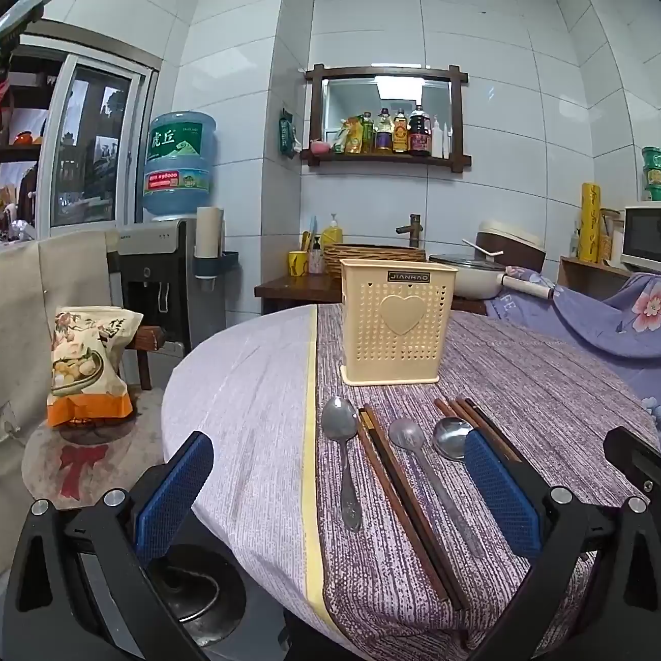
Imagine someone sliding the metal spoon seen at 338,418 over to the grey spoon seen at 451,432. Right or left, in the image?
right
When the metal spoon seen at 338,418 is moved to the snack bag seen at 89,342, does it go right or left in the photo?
left
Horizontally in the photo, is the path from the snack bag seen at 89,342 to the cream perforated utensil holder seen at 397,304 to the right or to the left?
right
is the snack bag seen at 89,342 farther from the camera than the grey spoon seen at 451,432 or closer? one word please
farther
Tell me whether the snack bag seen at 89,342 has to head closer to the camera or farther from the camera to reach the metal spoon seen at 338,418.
closer
